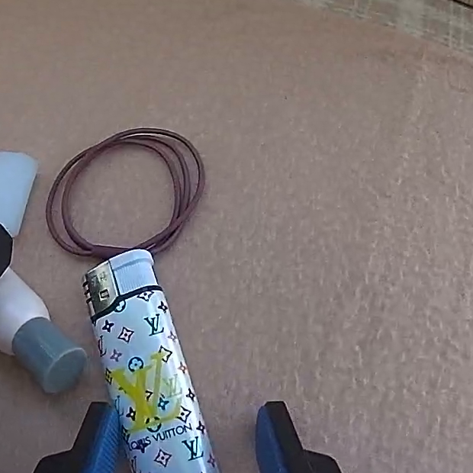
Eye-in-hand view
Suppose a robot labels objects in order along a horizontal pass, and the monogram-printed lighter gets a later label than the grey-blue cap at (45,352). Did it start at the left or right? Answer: left
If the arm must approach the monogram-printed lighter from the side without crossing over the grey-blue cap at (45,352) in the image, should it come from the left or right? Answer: right
